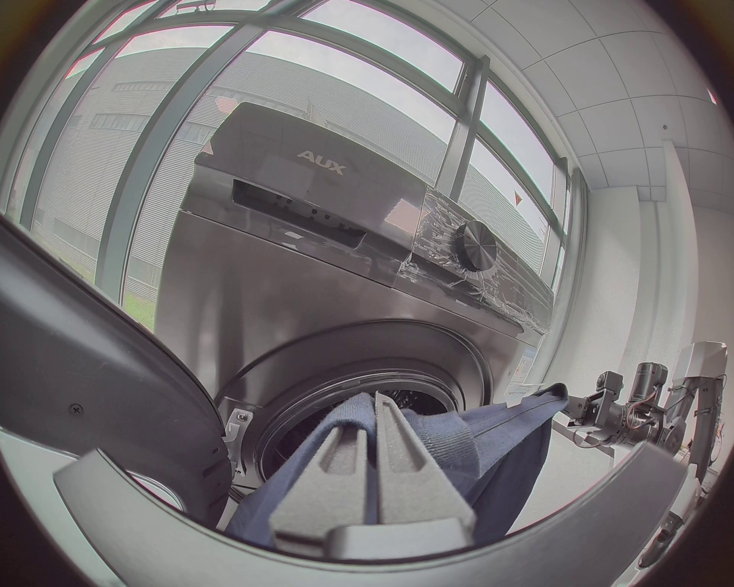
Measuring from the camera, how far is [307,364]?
18.8cm

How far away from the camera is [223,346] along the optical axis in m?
0.155

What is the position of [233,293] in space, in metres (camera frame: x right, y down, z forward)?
(-0.114, 0.002, 0.151)

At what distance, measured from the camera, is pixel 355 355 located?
0.204 meters

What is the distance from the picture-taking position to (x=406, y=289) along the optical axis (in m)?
0.195

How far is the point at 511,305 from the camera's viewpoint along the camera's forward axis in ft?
0.805

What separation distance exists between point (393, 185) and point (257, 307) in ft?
0.551

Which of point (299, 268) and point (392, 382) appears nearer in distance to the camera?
point (299, 268)

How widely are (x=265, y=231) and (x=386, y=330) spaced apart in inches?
5.86

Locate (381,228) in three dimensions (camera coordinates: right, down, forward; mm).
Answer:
(13, -56, 170)

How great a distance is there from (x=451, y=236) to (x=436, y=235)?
0.022 meters

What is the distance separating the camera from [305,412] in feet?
0.623

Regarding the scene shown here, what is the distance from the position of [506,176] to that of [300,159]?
1760mm

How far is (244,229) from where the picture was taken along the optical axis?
0.470 ft

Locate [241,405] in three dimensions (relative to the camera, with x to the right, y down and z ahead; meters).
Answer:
(-0.136, 0.123, 0.174)

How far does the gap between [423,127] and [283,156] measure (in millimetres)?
1292

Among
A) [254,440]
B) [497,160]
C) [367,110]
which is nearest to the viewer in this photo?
[254,440]

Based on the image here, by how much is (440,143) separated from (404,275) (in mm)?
1330

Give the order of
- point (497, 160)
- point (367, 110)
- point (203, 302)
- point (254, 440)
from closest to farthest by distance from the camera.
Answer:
point (203, 302) < point (254, 440) < point (367, 110) < point (497, 160)

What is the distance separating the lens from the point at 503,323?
10.02 inches

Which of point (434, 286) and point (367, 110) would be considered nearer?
point (434, 286)

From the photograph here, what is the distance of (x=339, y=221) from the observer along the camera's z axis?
16.0 centimetres

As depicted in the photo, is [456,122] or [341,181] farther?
[456,122]
